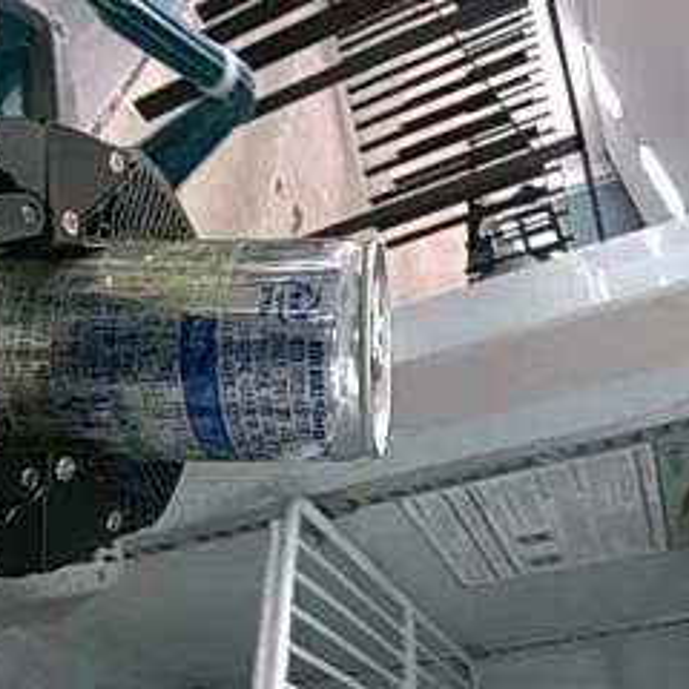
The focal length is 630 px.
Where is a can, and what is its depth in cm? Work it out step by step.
Position in the image: (147, 351)
Edge pixels: (129, 242), (131, 457)
Size in pixels = √((131 - 129)² + (457 - 242)²) = 215 px
Physical size ≈ 4.9 cm
Distance = focal length × physical size / size in pixels = 630 × 4.9 / 215 = 14.4 cm
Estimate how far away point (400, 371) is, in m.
0.281
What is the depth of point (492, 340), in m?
0.269
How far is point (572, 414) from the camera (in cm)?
30.3
